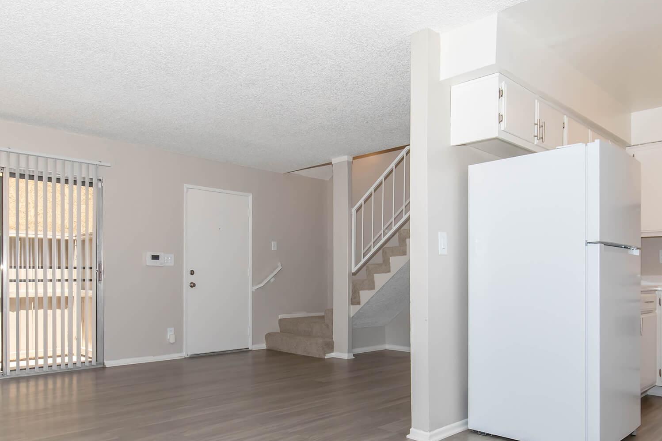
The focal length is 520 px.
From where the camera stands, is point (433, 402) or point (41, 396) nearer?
point (433, 402)

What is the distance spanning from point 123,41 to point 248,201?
3.71 metres

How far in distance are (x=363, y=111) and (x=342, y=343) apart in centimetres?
284

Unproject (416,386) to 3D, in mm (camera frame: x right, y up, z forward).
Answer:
(514, -1001, 3071)

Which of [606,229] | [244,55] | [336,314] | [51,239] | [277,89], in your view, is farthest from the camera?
[336,314]

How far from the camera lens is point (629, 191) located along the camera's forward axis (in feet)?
10.3

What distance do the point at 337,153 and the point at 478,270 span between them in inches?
140

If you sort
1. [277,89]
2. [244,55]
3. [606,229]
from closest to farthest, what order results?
[606,229] → [244,55] → [277,89]

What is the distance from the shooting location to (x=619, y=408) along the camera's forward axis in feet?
9.50

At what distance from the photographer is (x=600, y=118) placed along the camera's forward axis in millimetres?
4396

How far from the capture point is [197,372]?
17.1 feet

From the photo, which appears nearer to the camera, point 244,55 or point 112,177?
point 244,55

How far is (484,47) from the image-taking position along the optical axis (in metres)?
3.17

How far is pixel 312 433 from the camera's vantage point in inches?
125

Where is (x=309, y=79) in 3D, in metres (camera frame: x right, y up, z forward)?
(-0.17, 1.06, 4.11)

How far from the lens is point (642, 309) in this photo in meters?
3.99

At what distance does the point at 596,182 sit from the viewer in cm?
280

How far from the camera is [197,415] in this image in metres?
3.56

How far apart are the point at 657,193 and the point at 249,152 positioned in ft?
13.7

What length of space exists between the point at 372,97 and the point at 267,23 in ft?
4.96

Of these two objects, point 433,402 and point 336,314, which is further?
point 336,314

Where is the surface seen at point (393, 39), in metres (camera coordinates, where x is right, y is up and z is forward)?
(0.39, 1.13, 3.44)

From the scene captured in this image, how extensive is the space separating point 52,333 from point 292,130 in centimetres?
319
